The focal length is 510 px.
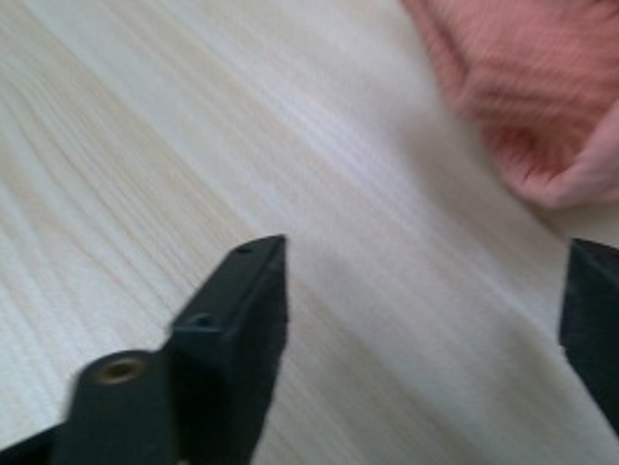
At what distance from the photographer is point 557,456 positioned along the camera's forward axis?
10.3 centimetres

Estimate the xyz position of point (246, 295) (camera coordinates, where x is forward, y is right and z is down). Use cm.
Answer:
(7.6, -0.9, 0.9)

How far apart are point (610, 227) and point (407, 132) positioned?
60mm

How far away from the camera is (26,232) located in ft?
0.48

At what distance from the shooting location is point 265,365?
3.24 inches

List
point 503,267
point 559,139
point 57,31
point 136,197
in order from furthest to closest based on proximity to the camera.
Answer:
point 57,31 → point 136,197 → point 503,267 → point 559,139

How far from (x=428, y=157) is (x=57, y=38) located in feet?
0.42

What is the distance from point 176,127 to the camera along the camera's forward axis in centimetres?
15.5

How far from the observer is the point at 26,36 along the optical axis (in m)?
0.18

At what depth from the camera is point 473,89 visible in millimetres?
93

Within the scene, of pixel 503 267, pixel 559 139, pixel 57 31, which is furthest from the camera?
pixel 57 31

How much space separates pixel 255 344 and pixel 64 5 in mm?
159

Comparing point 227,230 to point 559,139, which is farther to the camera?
point 227,230

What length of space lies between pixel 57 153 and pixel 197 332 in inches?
4.46

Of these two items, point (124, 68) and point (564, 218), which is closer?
point (564, 218)

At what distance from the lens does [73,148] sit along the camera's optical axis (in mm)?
157

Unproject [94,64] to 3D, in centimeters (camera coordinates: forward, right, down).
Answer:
(16.9, -6.7, -5.3)

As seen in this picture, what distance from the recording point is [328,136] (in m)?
0.14

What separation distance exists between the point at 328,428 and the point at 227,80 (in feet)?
0.34

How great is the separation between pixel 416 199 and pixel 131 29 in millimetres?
111

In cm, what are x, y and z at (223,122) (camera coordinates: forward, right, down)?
(15.3, -2.5, -3.2)

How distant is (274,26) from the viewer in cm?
16.5

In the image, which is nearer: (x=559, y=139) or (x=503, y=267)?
(x=559, y=139)
